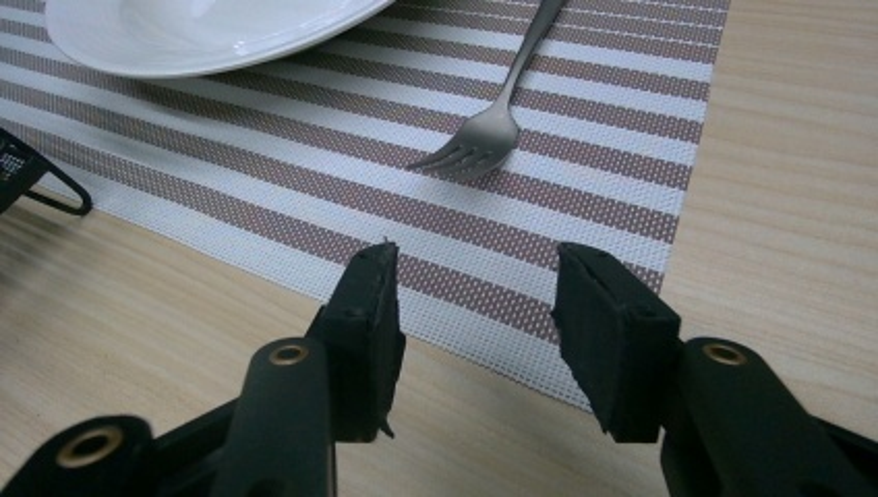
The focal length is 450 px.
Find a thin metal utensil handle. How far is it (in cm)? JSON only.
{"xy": [531, 40], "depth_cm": 19.8}
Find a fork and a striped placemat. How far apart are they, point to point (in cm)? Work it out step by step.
Fork: at (479, 145), depth ≈ 17.2 cm
Striped placemat: at (247, 160), depth ≈ 19.1 cm
Offset across the image ≈ 9.7 cm
Depth offset = 19.1 - 17.2 = 1.9 cm
Distance = sqrt(offset across the image^2 + depth offset^2) = sqrt(9.7^2 + 1.9^2) = 9.9 cm
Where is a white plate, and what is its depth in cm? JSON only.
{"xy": [137, 38], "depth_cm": 20.9}
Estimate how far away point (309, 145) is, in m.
0.190
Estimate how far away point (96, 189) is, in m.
0.196
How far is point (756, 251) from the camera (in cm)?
13.9
